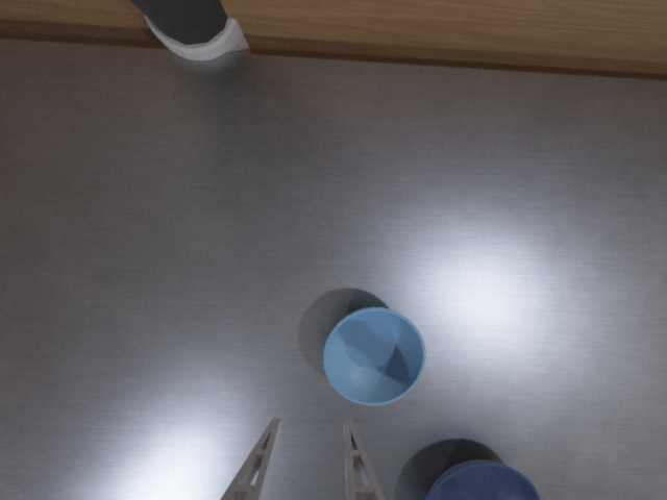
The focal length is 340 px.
| distance camera to the spot at pixel (413,342) | 36 centimeters. |
| camera range to the bowl at (374,356) | 38 centimeters. |
| the bowl at (374,356) to the spot at pixel (370,383) dist | 3 centimeters. |
| camera-to-spot at pixel (370,383) distance | 37 centimeters. |
| 3D distance between the spot at pixel (413,342) and the spot at pixel (411,399) | 8 centimeters. |
| the spot at pixel (134,169) to the spot at pixel (244,42) dist | 18 centimeters. |
